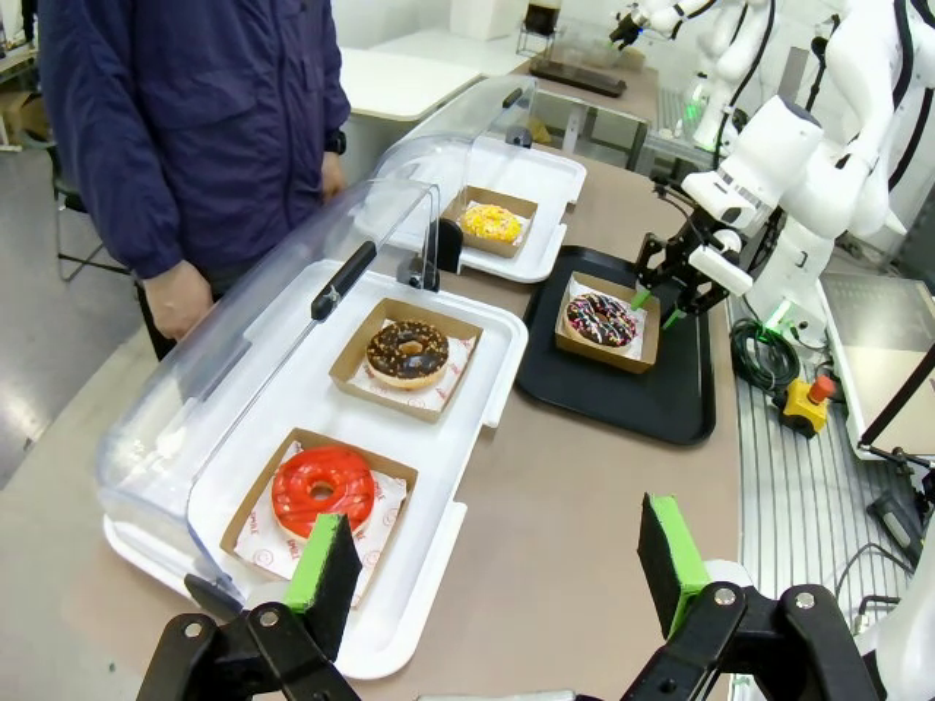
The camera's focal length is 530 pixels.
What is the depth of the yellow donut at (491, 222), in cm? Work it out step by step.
Actual span ≈ 9.1 cm
Edges: (462, 217), (520, 227)
Span in the image = √((520 - 462)² + (227 - 217)²) = 59 px
Depth = focal length · actual span / span in the image = 530 · 9.1 / 59 = 81.7 cm
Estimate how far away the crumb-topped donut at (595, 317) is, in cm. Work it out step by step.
Actual span ≈ 9.7 cm
Edges: (565, 308), (635, 329)
Span in the image = √((635 - 565)² + (329 - 308)²) = 73 px
Depth = focal length · actual span / span in the image = 530 · 9.7 / 73 = 70.4 cm
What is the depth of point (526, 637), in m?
0.413
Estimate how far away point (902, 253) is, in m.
2.688
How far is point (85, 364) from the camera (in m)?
1.572
